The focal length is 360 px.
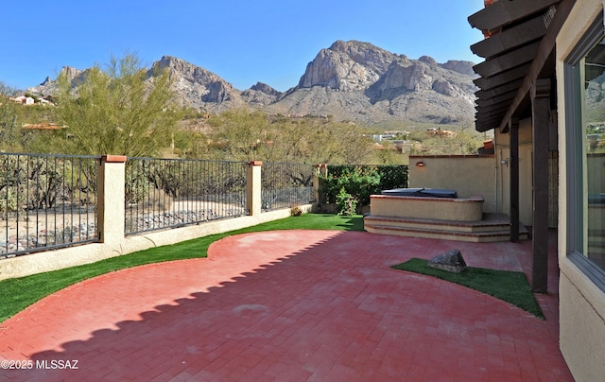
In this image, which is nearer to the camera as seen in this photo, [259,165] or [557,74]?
[557,74]

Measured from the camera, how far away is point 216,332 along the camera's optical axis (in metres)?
3.96

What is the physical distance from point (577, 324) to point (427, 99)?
75487 millimetres

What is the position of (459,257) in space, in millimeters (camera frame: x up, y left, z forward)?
(-1254, -2962, 6684)

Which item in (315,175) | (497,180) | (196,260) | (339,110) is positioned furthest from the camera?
(339,110)

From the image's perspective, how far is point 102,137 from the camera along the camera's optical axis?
51.1ft

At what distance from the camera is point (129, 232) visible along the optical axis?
8180 millimetres

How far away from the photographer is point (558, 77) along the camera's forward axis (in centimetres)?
369

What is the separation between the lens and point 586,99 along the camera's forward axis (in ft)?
10.1

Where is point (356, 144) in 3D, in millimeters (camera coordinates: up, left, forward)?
(3827, -4445, 29047)

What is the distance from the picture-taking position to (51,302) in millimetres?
4875

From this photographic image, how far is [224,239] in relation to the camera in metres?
9.77

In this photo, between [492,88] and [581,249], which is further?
[492,88]

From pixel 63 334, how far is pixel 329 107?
223ft

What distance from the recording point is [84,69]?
16141 mm

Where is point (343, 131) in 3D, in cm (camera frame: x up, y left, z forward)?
(496, -345, 2983)

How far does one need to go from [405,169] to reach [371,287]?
11.3 meters

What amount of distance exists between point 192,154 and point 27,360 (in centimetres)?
2170

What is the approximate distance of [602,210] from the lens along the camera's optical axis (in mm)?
2754

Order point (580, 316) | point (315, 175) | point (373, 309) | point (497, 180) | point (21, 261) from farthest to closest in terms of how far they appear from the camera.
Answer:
point (315, 175) → point (497, 180) → point (21, 261) → point (373, 309) → point (580, 316)

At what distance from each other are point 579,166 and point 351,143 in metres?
26.2

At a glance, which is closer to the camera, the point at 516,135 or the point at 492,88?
the point at 492,88

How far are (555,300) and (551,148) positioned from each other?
410 centimetres
